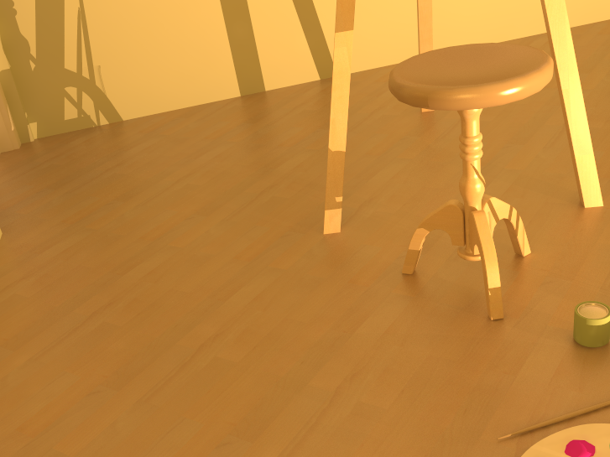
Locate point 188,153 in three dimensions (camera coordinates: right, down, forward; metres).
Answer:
(-0.47, -0.30, 3.02)

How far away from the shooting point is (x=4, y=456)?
1.53m

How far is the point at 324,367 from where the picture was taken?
1657mm

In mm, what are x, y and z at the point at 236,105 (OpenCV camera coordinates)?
(-325, -578, 3518)

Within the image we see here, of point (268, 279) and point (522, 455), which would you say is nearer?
point (522, 455)

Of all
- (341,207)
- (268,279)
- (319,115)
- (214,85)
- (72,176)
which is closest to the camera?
(268,279)

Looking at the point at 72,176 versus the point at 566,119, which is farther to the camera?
the point at 72,176

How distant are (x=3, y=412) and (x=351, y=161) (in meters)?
1.50

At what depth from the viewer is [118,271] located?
7.22 ft

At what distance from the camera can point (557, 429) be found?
1.40 metres

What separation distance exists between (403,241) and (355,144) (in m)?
0.81

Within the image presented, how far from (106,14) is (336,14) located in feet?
5.50

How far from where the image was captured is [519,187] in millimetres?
2327

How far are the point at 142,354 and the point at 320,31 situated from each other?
2.23 meters

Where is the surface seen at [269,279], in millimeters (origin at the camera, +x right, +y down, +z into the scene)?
(-97, 141, 2036)

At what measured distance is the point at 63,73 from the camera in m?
3.41

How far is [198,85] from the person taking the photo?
3.57 m

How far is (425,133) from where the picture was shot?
2842mm

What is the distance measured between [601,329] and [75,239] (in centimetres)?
164

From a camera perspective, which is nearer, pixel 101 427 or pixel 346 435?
pixel 346 435

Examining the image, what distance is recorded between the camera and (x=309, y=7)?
3533 millimetres

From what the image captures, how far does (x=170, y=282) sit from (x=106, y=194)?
796mm

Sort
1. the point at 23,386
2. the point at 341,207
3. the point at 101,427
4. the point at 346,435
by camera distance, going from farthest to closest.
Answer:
1. the point at 341,207
2. the point at 23,386
3. the point at 101,427
4. the point at 346,435
